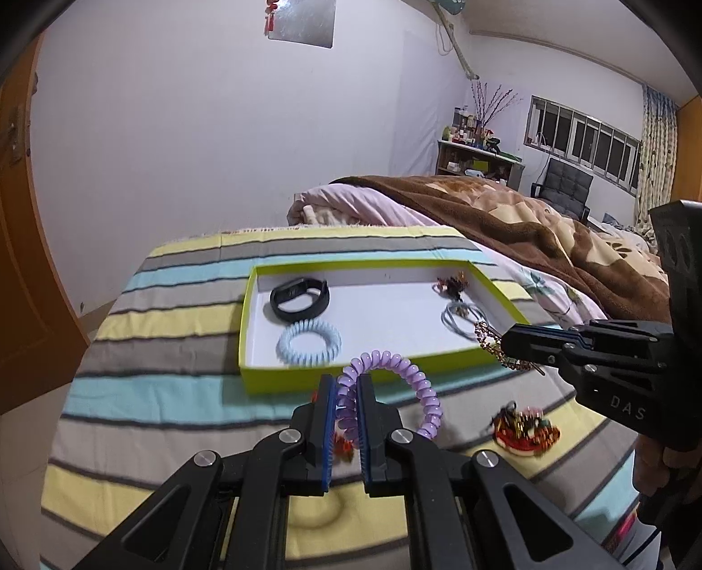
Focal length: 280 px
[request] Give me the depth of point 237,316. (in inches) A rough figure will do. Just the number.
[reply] 11
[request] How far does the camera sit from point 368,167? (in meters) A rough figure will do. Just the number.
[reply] 1.76
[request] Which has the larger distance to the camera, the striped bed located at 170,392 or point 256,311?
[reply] point 256,311
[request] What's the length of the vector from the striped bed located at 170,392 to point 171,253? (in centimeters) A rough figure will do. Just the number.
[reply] 29
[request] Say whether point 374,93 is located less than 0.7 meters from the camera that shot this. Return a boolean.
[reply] False
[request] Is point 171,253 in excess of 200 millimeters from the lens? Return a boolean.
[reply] True
